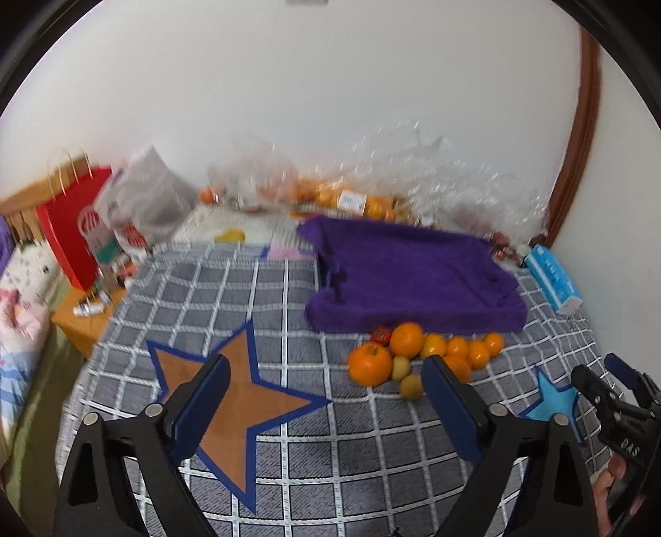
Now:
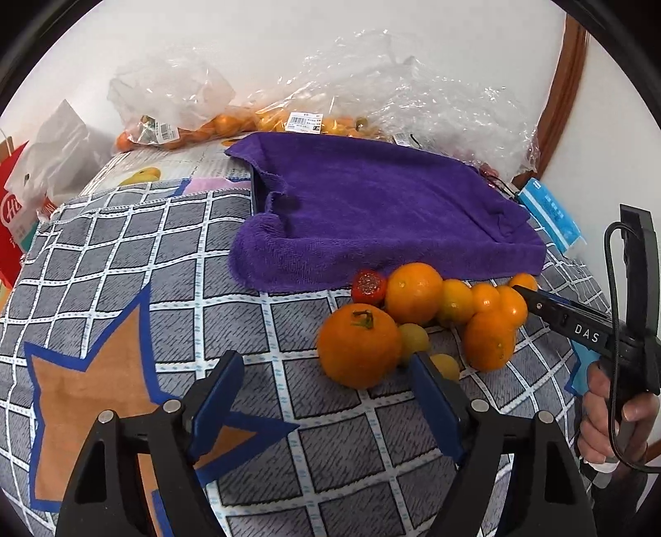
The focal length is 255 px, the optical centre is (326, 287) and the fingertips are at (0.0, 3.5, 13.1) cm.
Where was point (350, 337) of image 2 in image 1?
[365, 359]
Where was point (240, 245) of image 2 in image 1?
[311, 306]
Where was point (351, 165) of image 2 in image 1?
[383, 243]
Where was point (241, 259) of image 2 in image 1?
[311, 314]
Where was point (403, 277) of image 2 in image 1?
[400, 331]
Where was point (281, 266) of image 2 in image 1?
[333, 319]
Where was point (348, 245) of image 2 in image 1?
[371, 311]
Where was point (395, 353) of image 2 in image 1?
[387, 372]
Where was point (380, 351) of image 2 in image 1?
[379, 367]
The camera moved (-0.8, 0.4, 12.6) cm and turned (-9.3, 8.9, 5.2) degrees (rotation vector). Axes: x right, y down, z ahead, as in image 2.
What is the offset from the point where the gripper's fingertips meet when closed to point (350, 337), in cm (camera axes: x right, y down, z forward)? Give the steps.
In image 1: (365, 359)
Lens distortion: too large to triangulate
Depth ≈ 11.2 cm
Right of the camera = (x − centre x) × depth ÷ focal length = (350 − 326) × 11.2 ÷ 255 = 1.1 cm
Down from the camera = (y − centre y) × depth ÷ focal length = (337 − 287) × 11.2 ÷ 255 = 2.2 cm
From the fingertips = (right, down, depth) − fingertips = (1.1, 2.2, 11.2) − (0.0, 3.5, 13.1) = (1.1, -1.3, -1.9) cm
If I closed now, would that point be between the fingertips? maybe
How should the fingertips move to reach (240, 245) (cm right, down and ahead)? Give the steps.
In image 1: (311, 306)
Lens distortion: too large to triangulate
Depth ≈ 13.9 cm
Right of the camera ≈ -4.9 cm
Down from the camera ≈ -2.4 cm
From the fingertips = (right, down, depth) − fingertips = (-4.9, -2.4, 13.9) − (0.0, 3.5, 13.1) = (-4.9, -5.9, 0.8) cm
If I closed now, would that point be between the fingertips? no
